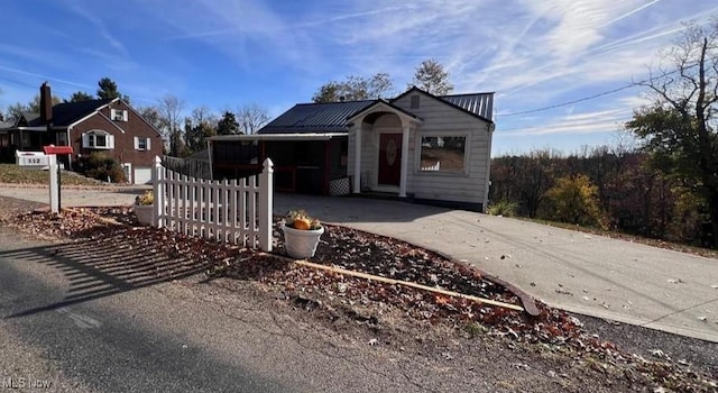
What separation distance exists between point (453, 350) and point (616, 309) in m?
2.38

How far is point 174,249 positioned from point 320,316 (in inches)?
115

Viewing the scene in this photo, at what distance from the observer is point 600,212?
25.9 meters

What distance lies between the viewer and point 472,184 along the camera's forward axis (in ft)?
40.8

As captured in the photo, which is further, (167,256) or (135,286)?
(167,256)

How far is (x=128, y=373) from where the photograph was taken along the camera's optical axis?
2541mm

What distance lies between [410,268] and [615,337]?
2.41m

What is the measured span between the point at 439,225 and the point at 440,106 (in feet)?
17.2

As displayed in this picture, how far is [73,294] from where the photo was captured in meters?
3.83

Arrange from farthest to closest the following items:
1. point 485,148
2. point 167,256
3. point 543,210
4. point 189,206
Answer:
1. point 543,210
2. point 485,148
3. point 189,206
4. point 167,256

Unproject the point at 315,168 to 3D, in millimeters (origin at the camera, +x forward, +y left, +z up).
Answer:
(15180, 1676, 1067)

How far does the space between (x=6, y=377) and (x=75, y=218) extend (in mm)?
6168

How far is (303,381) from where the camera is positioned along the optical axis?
2.55 meters

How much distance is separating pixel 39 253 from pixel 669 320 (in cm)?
763

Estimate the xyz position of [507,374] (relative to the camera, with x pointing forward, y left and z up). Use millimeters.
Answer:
(2771, -1053, -1260)

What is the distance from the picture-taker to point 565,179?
2620 centimetres

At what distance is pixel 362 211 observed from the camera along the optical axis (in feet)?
34.8

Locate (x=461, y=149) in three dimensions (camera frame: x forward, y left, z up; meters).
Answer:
(12.58, -3.30, 1.50)

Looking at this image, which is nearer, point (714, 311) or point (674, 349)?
point (674, 349)

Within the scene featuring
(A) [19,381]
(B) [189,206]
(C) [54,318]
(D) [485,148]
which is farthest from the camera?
(D) [485,148]

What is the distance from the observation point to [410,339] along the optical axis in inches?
127

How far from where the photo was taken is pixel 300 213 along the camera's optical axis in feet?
17.7

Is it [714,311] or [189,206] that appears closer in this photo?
[714,311]
